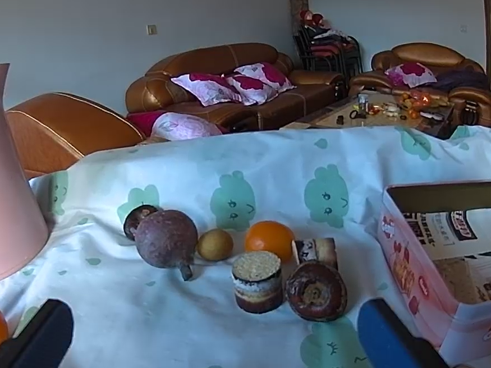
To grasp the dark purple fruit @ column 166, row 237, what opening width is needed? 4.9 cm
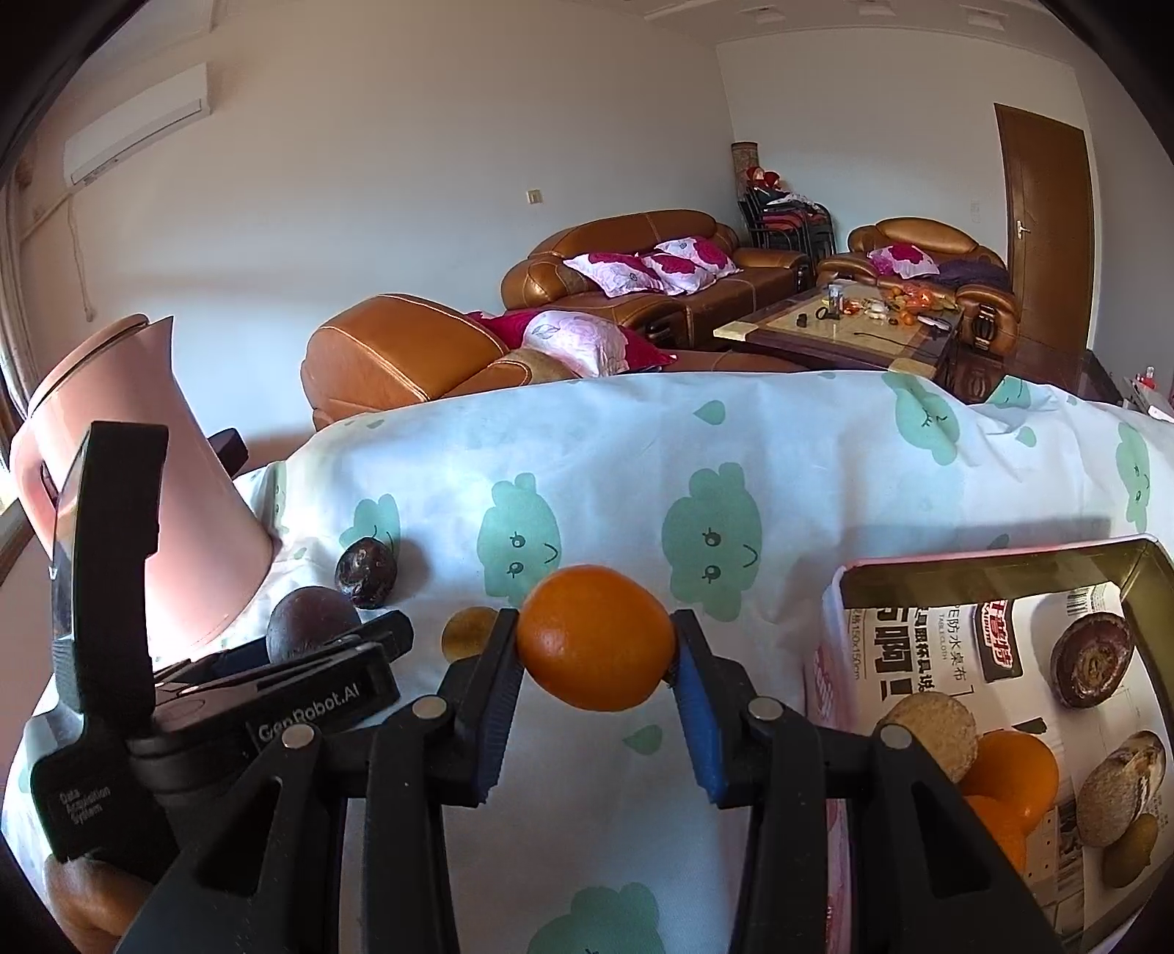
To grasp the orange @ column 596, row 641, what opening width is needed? 3.7 cm
